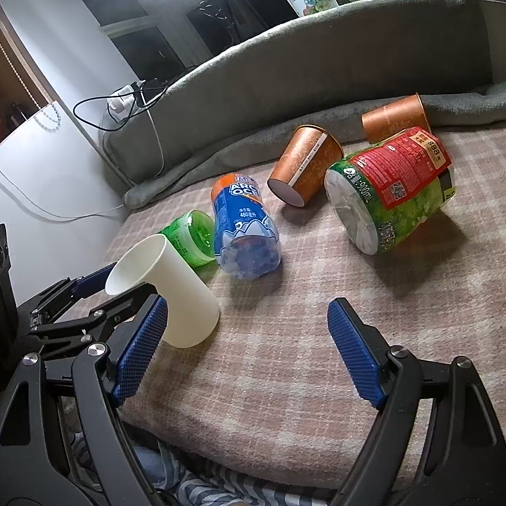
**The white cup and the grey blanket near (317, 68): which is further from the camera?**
the grey blanket

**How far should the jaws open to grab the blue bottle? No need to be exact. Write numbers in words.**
two inches

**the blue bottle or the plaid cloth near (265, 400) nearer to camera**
the plaid cloth

